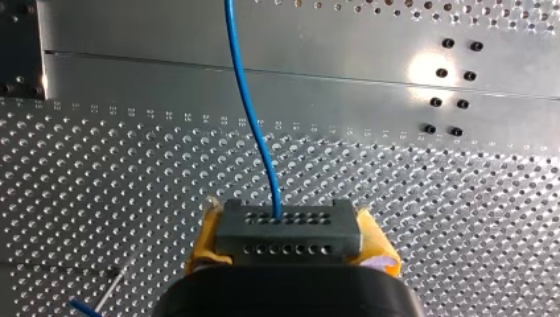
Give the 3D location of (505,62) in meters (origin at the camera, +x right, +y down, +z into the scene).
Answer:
(0.234, -0.112, 0.419)

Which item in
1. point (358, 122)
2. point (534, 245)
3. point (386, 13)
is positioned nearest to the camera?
point (386, 13)

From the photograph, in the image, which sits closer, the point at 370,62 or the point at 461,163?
the point at 370,62

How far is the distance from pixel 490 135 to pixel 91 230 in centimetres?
47.3

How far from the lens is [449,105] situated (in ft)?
1.418

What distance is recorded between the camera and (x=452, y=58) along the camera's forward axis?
41.7 centimetres

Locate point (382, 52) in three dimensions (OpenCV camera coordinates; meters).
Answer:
(0.105, -0.122, 0.415)

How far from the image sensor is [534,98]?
0.431 m

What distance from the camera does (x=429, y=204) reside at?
469 millimetres

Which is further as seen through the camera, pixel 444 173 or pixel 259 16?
pixel 444 173

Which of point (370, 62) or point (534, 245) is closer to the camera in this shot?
point (370, 62)

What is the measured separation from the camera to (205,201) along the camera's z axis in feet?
1.530

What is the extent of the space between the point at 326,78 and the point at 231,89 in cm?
10.2

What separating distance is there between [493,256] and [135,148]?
17.56 inches

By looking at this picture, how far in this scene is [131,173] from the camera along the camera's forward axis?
45.5cm

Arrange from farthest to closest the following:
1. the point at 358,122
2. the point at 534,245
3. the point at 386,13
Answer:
the point at 534,245, the point at 358,122, the point at 386,13

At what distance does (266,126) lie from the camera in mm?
439

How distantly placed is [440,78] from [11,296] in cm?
58.0

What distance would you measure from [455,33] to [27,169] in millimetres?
489

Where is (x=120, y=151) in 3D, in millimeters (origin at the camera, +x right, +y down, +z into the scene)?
(-180, -21, 447)

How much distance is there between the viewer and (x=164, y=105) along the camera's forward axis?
43.1 cm

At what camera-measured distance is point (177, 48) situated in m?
0.413

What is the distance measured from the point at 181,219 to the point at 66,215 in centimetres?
13.4
